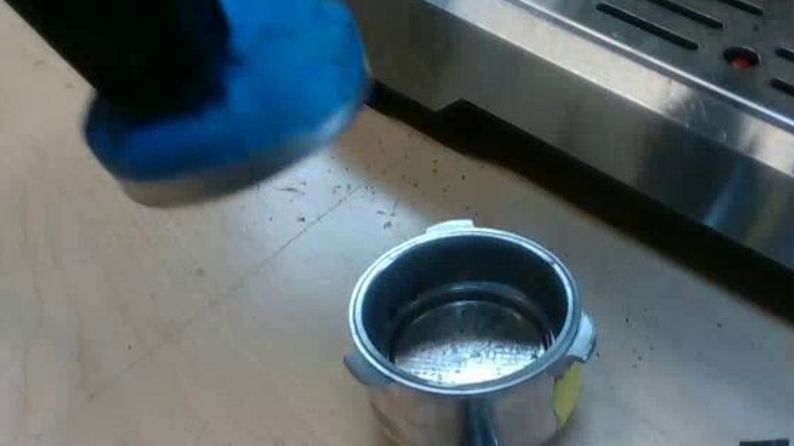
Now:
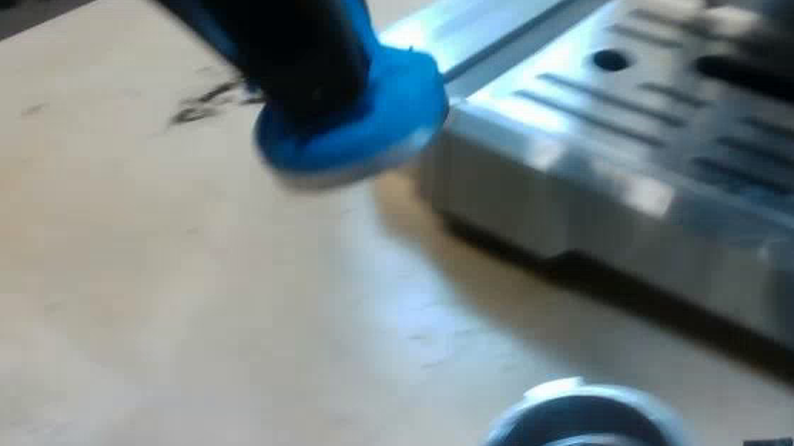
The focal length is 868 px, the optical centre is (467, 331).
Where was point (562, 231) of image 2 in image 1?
[453, 82]
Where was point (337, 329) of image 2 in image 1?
hidden
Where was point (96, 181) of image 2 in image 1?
out of view
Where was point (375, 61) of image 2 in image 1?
moved
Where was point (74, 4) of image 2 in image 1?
out of view
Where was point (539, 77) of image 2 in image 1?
out of view
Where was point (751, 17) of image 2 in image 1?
out of view
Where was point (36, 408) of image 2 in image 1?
out of view
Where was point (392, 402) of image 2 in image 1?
[259, 254]
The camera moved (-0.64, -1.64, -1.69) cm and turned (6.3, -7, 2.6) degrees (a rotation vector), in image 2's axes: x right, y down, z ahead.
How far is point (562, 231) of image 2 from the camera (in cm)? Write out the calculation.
Match in image 1: (453, 82)
Lens distortion: small
Corrected for the turn = (453, 82) rotated by (-6.3, 7, -2.6) degrees = (550, 180)
Disparity in y = 180 − 231 = -51 px
Pixels from centre = 180 − 331 = -151 px
Depth = (focal length × move down − pixels from centre × move ahead) ÷ disparity = (868 × (-1.64) − (-151) × (-1.69)) ÷ (-51) = (-1423.52 − 255.19) ÷ (-51) = -1678.71 ÷ (-51) = 32.9 cm
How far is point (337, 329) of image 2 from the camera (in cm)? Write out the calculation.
Match in image 1: hidden, so can't triangulate
Depth ≈ 33.9 cm
